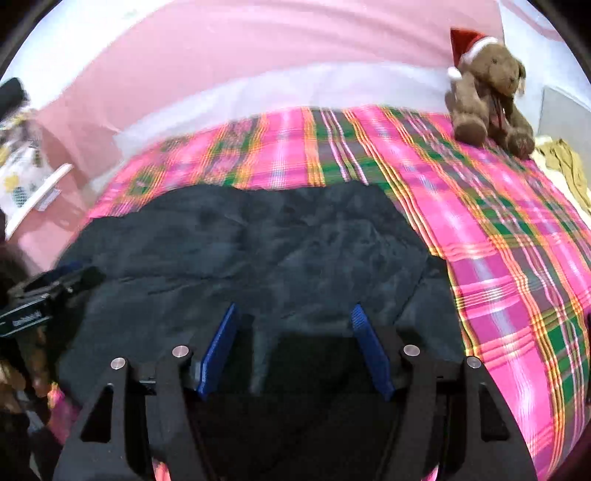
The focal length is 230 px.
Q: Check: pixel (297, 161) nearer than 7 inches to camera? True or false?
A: False.
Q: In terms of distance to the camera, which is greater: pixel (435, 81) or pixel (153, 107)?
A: Pixel (153, 107).
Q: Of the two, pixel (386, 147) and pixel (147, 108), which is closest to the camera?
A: Pixel (386, 147).
